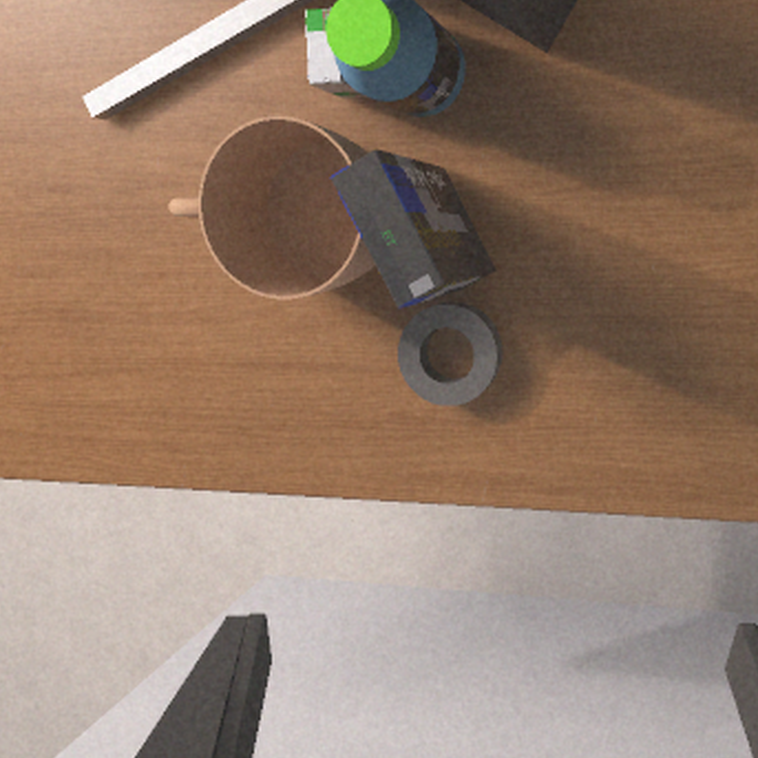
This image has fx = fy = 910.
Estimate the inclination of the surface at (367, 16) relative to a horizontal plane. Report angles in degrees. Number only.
0
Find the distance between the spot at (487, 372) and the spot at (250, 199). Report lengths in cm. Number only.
16.7
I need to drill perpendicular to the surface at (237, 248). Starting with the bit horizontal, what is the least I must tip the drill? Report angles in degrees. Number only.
2
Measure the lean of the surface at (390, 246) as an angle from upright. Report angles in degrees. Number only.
90
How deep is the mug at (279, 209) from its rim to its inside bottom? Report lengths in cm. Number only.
7.3
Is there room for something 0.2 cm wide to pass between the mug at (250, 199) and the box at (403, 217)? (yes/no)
Yes
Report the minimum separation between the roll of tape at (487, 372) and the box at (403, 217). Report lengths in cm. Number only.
0.7
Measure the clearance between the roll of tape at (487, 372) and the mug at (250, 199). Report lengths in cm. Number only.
3.7
